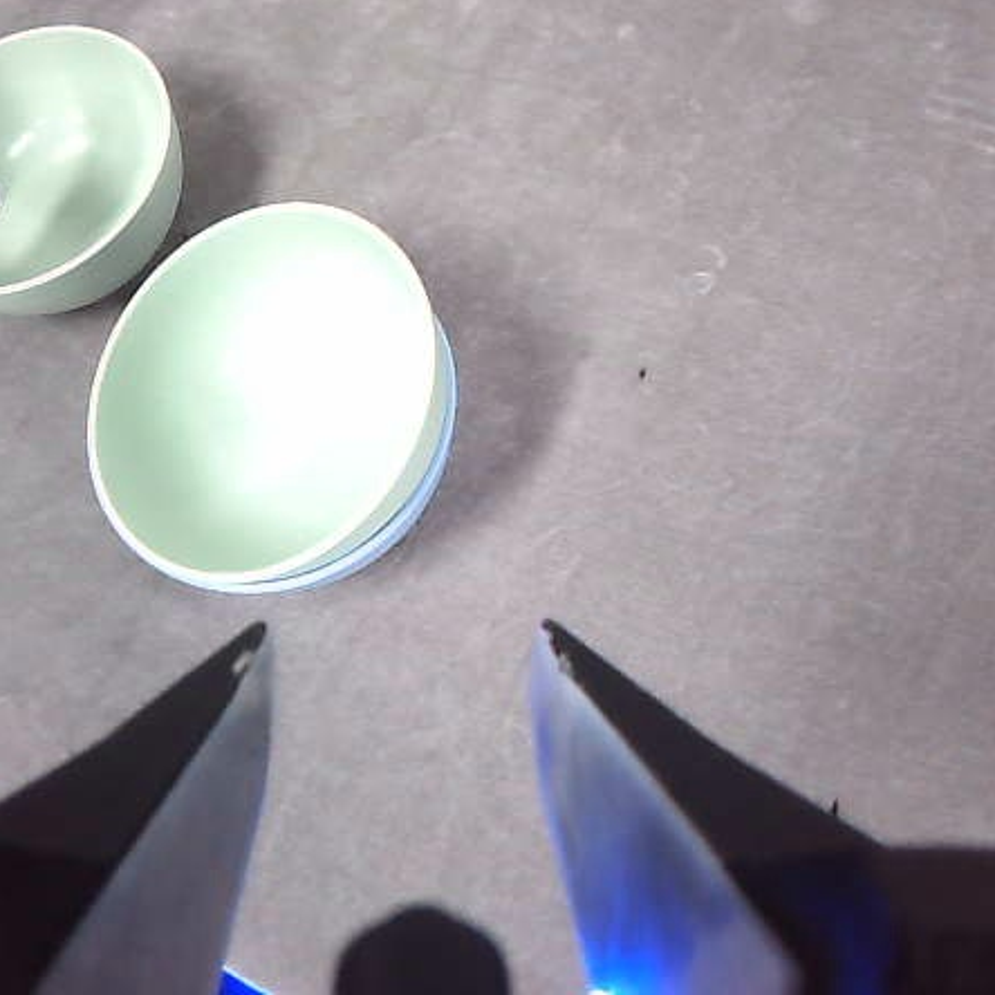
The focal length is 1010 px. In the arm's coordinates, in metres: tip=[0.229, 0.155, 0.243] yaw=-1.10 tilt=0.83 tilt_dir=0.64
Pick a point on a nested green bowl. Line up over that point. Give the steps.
Nested green bowl: pixel (265, 391)
Going straight down, the gripper lands at: (521, 826)
Error right in the image ≈ -0.097 m
Error up in the image ≈ 0.165 m
Image right, in the arm's axes = (cos(yaw), sin(yaw)) = (cos(-1.10), sin(-1.10)) = (0.454, -0.891)
Image up, in the arm's axes = (-sin(yaw), cos(yaw)) = (0.891, 0.454)
Move = error right · image right + error up · image up = -0.097 · (0.454, -0.891) + 0.165 · (0.891, 0.454) = (0.103, 0.161) m
New position = tip + move = (0.229, 0.155) + (0.103, 0.161) = (0.332, 0.316) m
Distance to move = √(0.103² + 0.161²) = 0.191 m
Lined up before the move (within 0.02 m)? 0.191 ≥ 0.02, so no
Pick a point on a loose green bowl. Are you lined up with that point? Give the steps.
Loose green bowl: pixel (41, 169)
Going straight down, the gripper lands at: (521, 826)
Error right in the image ≈ -0.215 m
Error up in the image ≈ 0.292 m
Image right, in the arm's axes = (cos(yaw), sin(yaw)) = (cos(-1.10), sin(-1.10)) = (0.454, -0.891)
Image up, in the arm's axes = (-sin(yaw), cos(yaw)) = (0.891, 0.454)
Move = error right · image right + error up · image up = -0.215 · (0.454, -0.891) + 0.292 · (0.891, 0.454) = (0.163, 0.324) m
New position = tip + move = (0.229, 0.155) + (0.163, 0.324) = (0.392, 0.479) m
Distance to move = √(0.163² + 0.324²) = 0.363 m
Lined up (within 0.02 m)? 0.363 ≥ 0.02, so no
